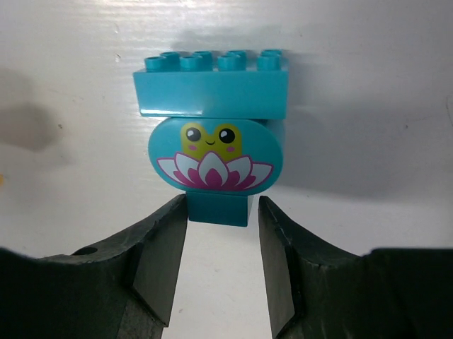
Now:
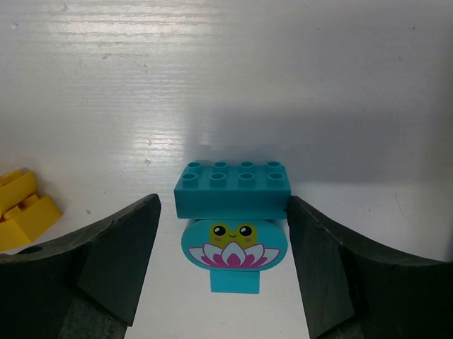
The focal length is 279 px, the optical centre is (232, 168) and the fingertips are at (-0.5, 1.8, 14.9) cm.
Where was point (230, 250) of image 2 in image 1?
[208, 163]
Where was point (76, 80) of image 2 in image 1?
out of view
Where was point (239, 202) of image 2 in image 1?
[217, 90]
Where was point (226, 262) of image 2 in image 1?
[205, 181]
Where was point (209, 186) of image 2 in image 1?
[178, 67]
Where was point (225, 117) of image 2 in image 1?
out of view
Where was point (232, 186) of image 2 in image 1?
[208, 66]
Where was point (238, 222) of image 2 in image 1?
[217, 123]
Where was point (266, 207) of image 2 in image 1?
[254, 100]
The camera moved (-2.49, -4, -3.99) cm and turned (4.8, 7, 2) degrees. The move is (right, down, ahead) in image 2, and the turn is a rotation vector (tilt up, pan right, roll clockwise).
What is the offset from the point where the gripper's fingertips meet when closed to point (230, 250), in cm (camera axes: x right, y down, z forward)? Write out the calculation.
In image 1: (208, 163)
Lens distortion: small
Without the rotation = (208, 163) rotated by (-4.8, -7, -2) degrees = (173, 188)
Shift in y = 188 - 250 = -62 px
Pixels from centre = 188 - 168 = 20 px
Depth = (focal length * move down - pixels from centre * move ahead) / shift = (279 * (-4) - 20 * (-3.99)) / (-62) = (-1116 - (-79.8)) / (-62) = -1036.2 / (-62) = 16.7 cm
Right of the camera = (x - centre x) * depth / focal length = (230 - 232) * 16.7 / 279 = -0.1 cm
Down from the camera = (y - centre y) * depth / focal length = (250 - 168) * 16.7 / 279 = 4.9 cm
From the fingertips = (right, down, depth) - fingertips = (-0.1, 4.9, 16.7) - (-0.5, 1.8, 14.9) = (0.4, 3.1, 1.8) cm
Would closing now pinch that exact spot? no
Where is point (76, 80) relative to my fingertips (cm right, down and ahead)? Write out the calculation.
In image 1: out of view, so can't triangulate
Estimated depth ≈ 16.2 cm
Right of the camera = (x - centre x) * depth / focal length = (76 - 232) * 16.2 / 279 = -9.1 cm
Down from the camera = (y - centre y) * depth / focal length = (80 - 168) * 16.2 / 279 = -5.1 cm
From the fingertips = (right, down, depth) - fingertips = (-9.1, -5.1, 16.2) - (-0.5, 1.8, 14.9) = (-8.6, -6.9, 1.3) cm
Would closing now pinch that exact spot? no
